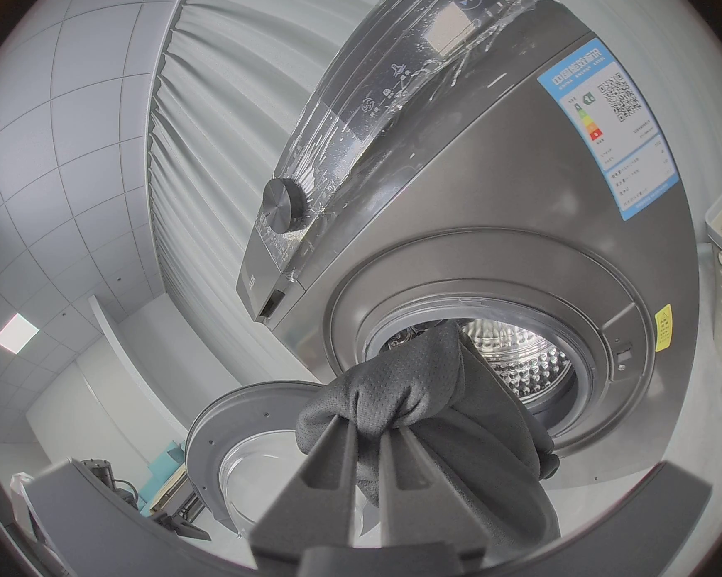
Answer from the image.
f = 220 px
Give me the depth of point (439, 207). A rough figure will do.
16 cm

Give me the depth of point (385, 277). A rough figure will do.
23 cm

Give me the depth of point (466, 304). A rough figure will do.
19 cm

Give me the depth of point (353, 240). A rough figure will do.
21 cm

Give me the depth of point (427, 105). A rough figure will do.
12 cm

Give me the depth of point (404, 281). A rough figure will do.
22 cm

